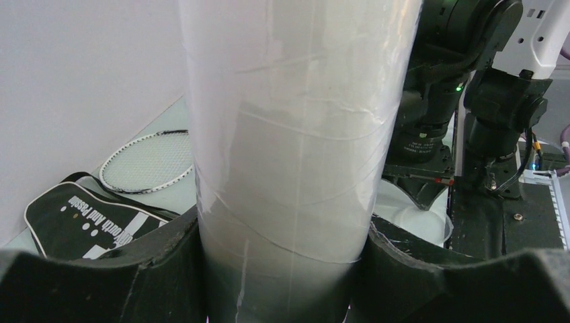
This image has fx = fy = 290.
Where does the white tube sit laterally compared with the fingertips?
right 0.4 centimeters
